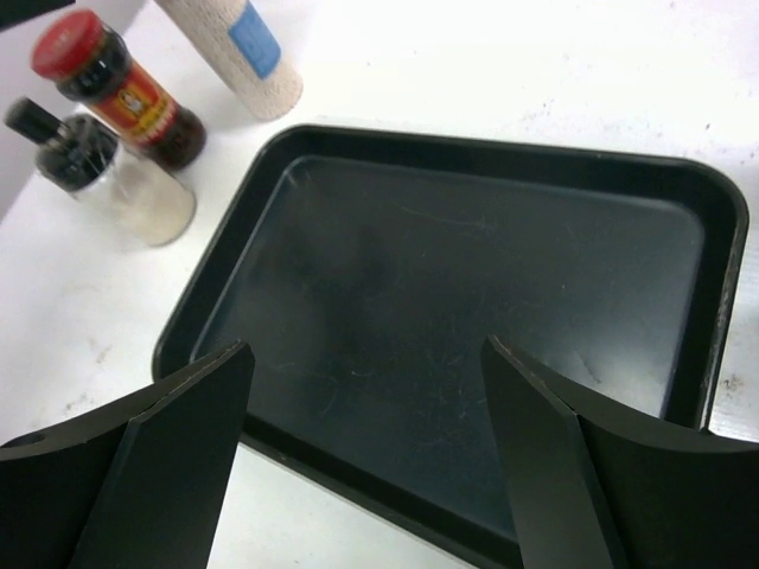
1. Give a pixel on a black tray, and its distance along the optical axis in cm. Answer missing if you can't see it.
<712, 213>, 25cm
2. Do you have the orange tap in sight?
No
